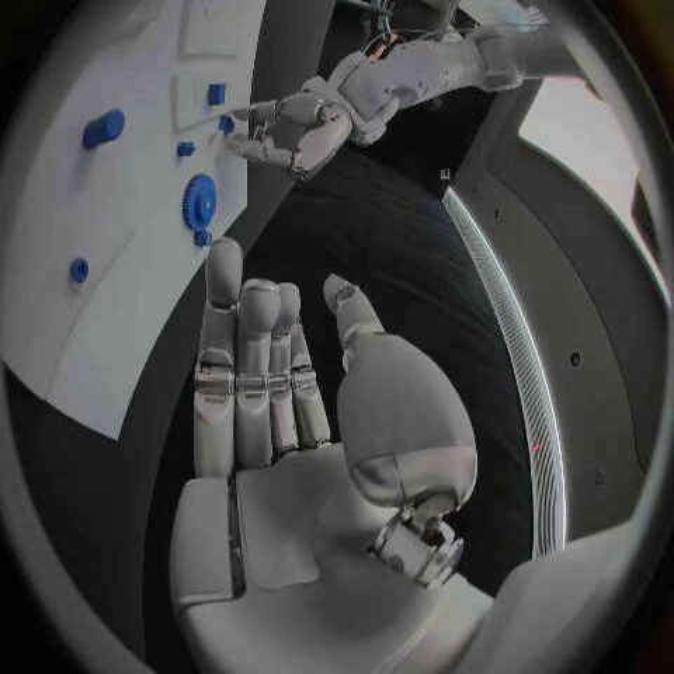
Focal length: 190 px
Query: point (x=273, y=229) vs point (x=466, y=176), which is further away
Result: Point (x=466, y=176) sits farther back.
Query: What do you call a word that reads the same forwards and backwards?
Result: A word that reads the same in both directions is called a palindrome.
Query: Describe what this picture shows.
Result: A wide-angle view shows a pale robotic hand in the foreground and another robot arm reaching toward blue parts on a white surface.
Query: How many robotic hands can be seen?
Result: There are two robotic hands.
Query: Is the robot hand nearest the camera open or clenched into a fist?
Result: Open
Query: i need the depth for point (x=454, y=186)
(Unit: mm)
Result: About 2499 millimetres.
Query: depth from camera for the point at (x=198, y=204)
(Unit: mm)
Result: Roughly 175 millimetres.
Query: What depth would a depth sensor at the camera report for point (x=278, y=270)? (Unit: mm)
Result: Roughly 1027 millimetres.
